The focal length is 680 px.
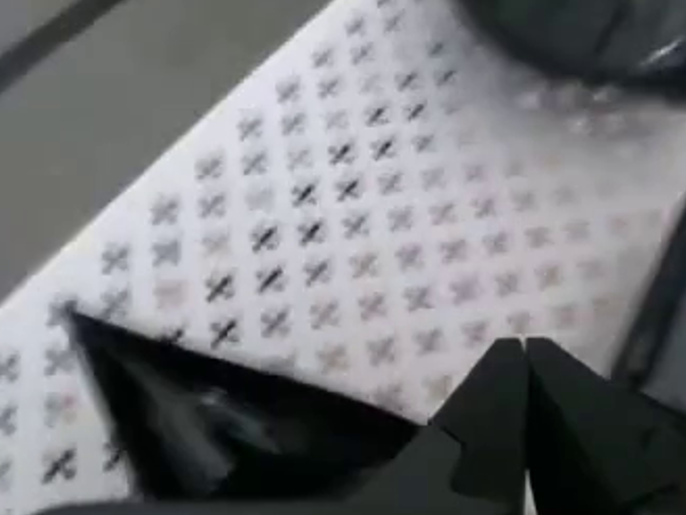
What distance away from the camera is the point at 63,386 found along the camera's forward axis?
0.482 feet

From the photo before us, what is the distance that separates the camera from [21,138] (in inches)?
54.29

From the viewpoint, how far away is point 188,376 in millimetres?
140

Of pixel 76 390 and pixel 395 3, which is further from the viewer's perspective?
pixel 395 3

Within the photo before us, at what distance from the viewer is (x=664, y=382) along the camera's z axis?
0.408ft

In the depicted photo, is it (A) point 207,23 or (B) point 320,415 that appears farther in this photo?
(A) point 207,23

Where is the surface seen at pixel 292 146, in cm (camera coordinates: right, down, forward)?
(-1.2, -2.8, 17.3)

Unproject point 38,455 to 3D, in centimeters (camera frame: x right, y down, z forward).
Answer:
(-5.7, 3.8, 14.1)

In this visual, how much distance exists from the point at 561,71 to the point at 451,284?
60 mm

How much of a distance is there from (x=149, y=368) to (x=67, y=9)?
5.231ft

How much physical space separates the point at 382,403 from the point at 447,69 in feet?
0.32

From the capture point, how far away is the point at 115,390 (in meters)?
0.14

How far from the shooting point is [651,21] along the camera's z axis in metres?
0.16

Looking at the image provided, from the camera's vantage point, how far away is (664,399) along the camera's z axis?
0.12 meters

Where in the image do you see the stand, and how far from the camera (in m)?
(334, 188), 0.168 m

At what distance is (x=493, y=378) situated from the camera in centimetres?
8.7

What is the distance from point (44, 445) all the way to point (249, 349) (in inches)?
1.63
